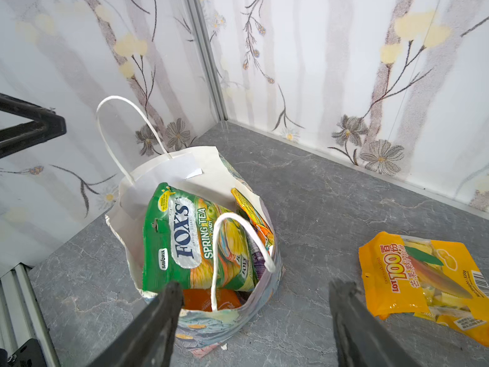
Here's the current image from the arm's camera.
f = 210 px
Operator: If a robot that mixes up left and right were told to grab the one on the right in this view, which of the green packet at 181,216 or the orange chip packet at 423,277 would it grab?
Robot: The green packet.
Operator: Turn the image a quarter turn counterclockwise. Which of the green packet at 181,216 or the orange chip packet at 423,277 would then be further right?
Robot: The orange chip packet.
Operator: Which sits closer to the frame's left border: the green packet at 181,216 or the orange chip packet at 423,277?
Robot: The green packet.
